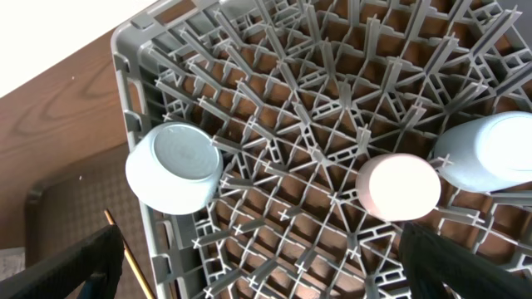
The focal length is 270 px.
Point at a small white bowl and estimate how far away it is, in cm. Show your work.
Pixel: (174, 164)
Opposite edges: (147, 204), (206, 133)
Size in the image = sqrt((206 - 147)^2 + (204 - 133)^2) = 92 px
Physical size ≈ 11.0 cm
Depth = focal length * physical size / size in the image = 270 * 11.0 / 92 = 32.3 cm
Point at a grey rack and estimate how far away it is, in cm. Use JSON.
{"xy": [322, 84], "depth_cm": 37.3}
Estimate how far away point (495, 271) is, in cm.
6.1
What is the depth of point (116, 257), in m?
0.084
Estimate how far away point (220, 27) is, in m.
0.429
